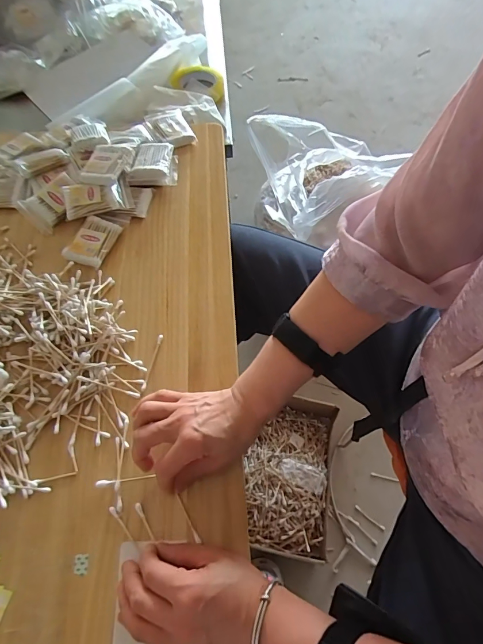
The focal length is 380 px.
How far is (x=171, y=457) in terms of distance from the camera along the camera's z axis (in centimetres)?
35.4

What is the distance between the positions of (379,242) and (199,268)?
277 mm

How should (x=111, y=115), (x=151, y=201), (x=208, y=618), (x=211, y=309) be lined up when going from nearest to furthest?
(x=208, y=618), (x=211, y=309), (x=151, y=201), (x=111, y=115)

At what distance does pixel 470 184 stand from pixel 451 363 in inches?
4.58

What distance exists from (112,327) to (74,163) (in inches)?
12.29

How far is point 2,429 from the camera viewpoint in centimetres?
40.1

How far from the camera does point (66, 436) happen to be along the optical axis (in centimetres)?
41.4

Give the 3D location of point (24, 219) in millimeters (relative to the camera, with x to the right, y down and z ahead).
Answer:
(-319, -150, 556)

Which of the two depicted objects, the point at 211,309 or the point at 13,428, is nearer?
the point at 13,428

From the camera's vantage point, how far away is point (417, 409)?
0.34 metres

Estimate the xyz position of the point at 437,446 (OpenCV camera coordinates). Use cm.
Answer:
(16.1, 10.2, 31.0)

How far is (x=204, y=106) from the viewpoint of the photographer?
2.439 ft

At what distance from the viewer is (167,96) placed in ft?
2.48

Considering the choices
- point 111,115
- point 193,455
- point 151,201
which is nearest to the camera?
point 193,455

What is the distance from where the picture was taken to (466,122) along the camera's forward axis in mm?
236

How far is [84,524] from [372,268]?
37.0 cm

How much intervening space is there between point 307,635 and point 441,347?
23.3 cm

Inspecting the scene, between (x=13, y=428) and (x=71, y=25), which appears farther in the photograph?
(x=71, y=25)

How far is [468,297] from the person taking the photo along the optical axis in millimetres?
217

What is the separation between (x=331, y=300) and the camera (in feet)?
1.14

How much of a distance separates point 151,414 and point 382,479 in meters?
0.68

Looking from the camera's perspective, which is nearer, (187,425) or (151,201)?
(187,425)

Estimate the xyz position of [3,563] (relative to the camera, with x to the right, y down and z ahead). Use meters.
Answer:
(-0.228, 0.231, 0.362)
